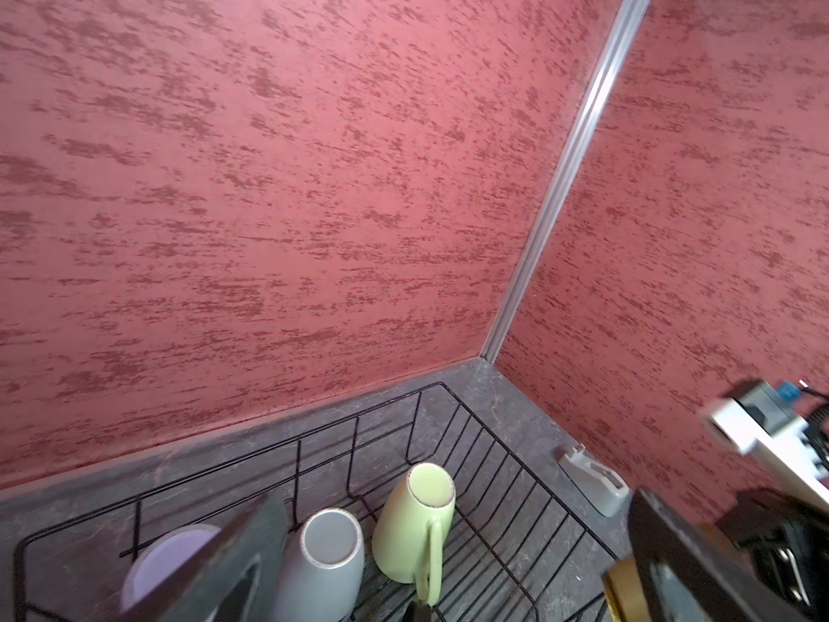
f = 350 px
(1) Operator here: in the gripper camera, should I jog up or down to aim at the mug at (416, 517)?
Solution: down
(2) By how much, and which way, is the mug at (416, 517) off to the side of the gripper? Measure in inches. Number only. Count right as positive.
Solution: -1.6
